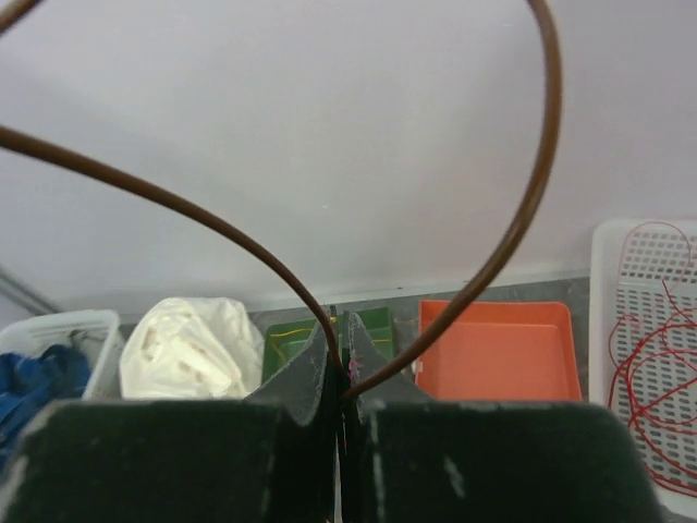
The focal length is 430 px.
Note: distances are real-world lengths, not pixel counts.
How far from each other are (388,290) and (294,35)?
0.432 metres

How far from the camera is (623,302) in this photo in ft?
1.967

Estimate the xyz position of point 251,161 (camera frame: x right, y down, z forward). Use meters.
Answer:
(-0.119, -0.125, 0.530)

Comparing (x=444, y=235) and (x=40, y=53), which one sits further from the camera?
(x=444, y=235)

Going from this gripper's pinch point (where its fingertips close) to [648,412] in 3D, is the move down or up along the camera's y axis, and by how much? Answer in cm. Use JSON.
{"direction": "down", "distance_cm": 16.1}

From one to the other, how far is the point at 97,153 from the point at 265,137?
0.714 ft

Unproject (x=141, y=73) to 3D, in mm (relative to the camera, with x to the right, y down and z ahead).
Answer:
(-216, -199, 443)

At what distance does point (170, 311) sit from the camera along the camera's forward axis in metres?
0.657

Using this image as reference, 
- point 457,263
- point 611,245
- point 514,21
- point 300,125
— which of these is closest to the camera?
point 514,21

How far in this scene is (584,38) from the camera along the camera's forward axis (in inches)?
15.53

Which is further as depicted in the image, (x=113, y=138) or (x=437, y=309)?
(x=437, y=309)

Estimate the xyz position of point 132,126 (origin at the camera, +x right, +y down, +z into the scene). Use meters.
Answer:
(-0.251, -0.159, 0.494)

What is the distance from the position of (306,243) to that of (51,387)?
41.4cm

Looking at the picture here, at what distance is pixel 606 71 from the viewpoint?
41.9 centimetres

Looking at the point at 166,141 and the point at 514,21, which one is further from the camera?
the point at 166,141

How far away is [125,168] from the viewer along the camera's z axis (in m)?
0.545

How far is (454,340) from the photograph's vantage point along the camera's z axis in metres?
0.632

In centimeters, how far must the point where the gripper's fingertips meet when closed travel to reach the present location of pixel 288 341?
55.7

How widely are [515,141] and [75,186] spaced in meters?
0.572

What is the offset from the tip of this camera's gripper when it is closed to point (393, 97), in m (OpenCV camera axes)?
(0.052, -0.197, 0.303)

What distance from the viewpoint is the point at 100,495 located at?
0.098ft

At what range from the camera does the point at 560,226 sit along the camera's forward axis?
0.596 meters

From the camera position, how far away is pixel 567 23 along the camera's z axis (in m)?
0.385

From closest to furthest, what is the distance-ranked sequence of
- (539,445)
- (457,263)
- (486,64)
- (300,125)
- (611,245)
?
1. (539,445)
2. (486,64)
3. (300,125)
4. (611,245)
5. (457,263)

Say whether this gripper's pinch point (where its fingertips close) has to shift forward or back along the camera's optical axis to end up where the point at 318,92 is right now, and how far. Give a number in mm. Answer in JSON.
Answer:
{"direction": "forward", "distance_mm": 301}

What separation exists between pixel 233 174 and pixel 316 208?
0.119 meters

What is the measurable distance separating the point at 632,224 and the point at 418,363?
0.339 meters
